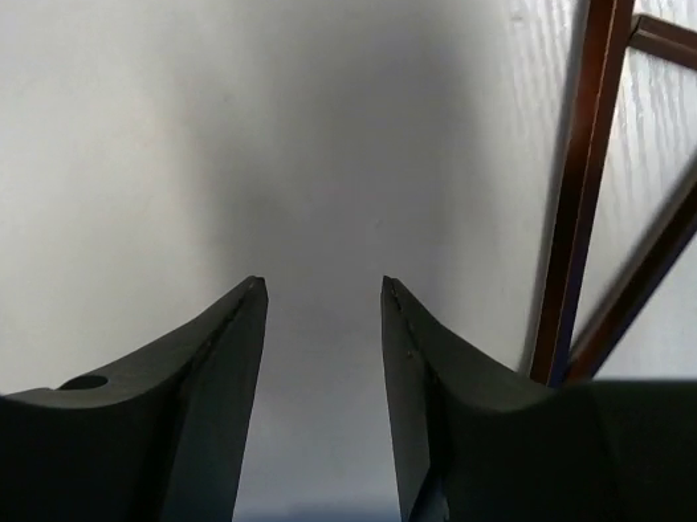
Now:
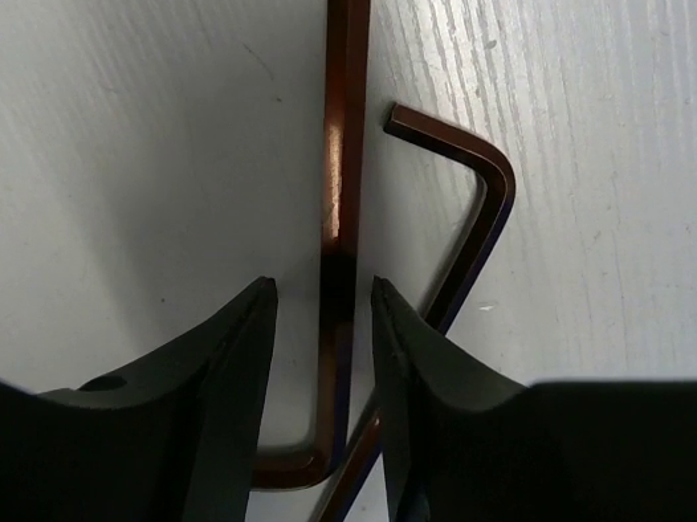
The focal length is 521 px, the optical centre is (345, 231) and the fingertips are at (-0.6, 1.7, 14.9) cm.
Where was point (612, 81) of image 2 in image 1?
out of view
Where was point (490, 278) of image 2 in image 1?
out of view
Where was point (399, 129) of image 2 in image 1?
[646, 43]
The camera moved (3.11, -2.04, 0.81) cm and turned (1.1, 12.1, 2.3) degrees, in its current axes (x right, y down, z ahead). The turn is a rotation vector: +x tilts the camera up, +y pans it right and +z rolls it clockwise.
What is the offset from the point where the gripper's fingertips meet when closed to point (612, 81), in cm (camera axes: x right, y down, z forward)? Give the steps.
In image 1: out of view, so can't triangulate
Depth: about 13.1 cm
Right of the camera = (x - centre x) * depth / focal length = (612 - 345) * 13.1 / 521 = 6.7 cm
Down from the camera = (y - centre y) * depth / focal length = (81 - 231) * 13.1 / 521 = -3.8 cm
From the fingertips = (right, down, depth) - fingertips = (6.7, -3.8, 13.1) - (-0.6, 1.7, 14.9) = (7.3, -5.5, -1.8) cm
Would closing now pinch that exact spot? no
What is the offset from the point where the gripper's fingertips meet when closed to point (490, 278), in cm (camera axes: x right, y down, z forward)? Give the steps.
In image 1: out of view, so can't triangulate
Depth: about 15.1 cm
Right of the camera = (x - centre x) * depth / focal length = (490 - 345) * 15.1 / 521 = 4.2 cm
Down from the camera = (y - centre y) * depth / focal length = (278 - 231) * 15.1 / 521 = 1.4 cm
From the fingertips = (right, down, depth) - fingertips = (4.2, 1.4, 15.1) - (-0.6, 1.7, 14.9) = (4.8, -0.3, 0.2) cm
Would closing now pinch that exact spot? maybe
